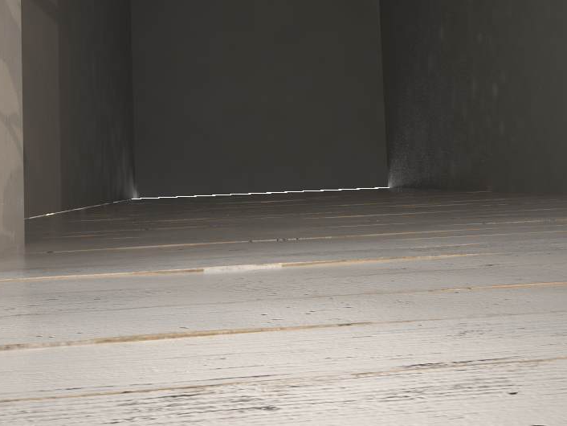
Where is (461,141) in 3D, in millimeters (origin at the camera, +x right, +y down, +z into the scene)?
(1288, -511, 5076)

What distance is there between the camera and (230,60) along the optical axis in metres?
7.37

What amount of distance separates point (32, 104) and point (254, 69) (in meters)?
4.11

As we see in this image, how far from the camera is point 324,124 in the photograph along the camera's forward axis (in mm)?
7483

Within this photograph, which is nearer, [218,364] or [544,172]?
[218,364]

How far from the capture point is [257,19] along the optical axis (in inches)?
290

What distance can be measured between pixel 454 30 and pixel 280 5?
2820mm

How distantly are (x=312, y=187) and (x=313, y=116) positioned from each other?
757 mm

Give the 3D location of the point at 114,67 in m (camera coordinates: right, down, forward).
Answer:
(-1.47, -1.26, 6.12)

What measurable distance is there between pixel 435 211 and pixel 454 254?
1.32 m

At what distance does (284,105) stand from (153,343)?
22.7 feet

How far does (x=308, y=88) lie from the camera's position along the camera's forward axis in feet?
24.5

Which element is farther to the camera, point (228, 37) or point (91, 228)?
point (228, 37)

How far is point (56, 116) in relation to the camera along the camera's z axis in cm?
402

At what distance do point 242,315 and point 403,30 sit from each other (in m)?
6.15

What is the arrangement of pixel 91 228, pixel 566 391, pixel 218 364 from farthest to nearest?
pixel 91 228
pixel 218 364
pixel 566 391

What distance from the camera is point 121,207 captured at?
4395mm

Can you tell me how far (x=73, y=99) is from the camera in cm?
446

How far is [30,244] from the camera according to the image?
1.78m

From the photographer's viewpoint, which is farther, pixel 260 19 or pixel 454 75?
pixel 260 19

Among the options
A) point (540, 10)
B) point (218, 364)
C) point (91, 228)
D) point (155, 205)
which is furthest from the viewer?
point (155, 205)

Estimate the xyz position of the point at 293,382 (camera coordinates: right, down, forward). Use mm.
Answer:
(7, 112, 491)

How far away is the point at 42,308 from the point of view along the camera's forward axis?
2.77 feet
